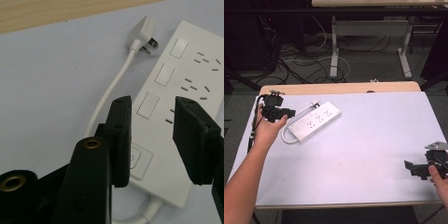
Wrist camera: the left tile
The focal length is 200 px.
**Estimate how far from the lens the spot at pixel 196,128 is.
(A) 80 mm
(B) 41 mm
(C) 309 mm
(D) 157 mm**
(A) 80 mm

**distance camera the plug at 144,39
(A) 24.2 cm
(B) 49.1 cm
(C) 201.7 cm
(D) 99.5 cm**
(A) 24.2 cm

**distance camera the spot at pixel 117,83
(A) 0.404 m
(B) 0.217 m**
(B) 0.217 m

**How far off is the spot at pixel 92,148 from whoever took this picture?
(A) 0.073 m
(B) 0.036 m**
(A) 0.073 m

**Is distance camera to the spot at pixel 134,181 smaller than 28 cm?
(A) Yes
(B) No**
(A) Yes

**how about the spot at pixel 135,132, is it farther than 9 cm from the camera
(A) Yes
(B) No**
(A) Yes

